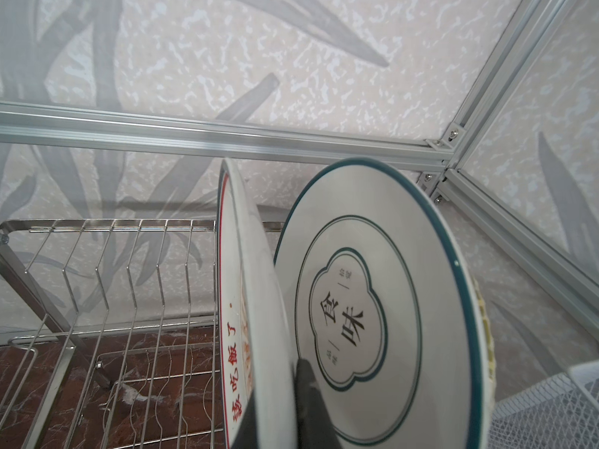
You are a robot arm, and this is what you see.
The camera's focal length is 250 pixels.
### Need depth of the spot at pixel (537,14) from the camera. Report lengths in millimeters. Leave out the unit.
283

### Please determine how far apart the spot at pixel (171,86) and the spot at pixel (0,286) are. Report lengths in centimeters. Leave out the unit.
43.0

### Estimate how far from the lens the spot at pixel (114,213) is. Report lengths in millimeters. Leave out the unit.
347

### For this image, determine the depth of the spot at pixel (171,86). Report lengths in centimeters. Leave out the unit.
26.7

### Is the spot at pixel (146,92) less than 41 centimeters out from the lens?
Yes

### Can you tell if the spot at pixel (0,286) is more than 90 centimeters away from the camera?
No

